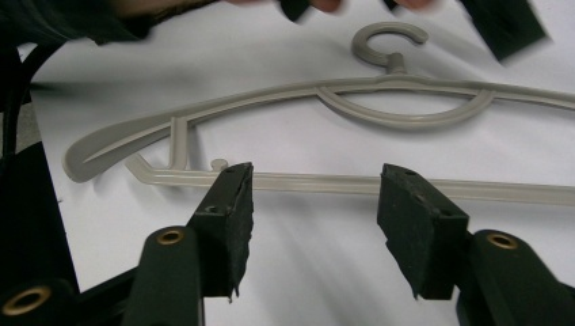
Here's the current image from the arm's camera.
hook in frame: Yep.
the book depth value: No book in view.
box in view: Nope.
3D distance between point <170, 181> and point <65, 163>: 0.070 meters.
